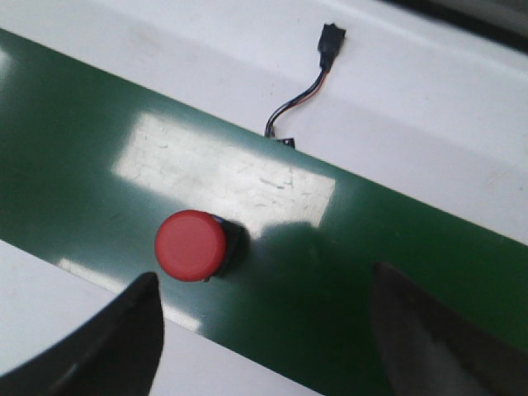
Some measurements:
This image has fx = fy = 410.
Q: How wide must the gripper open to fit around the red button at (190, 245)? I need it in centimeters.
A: 3
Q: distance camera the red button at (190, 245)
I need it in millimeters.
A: 179
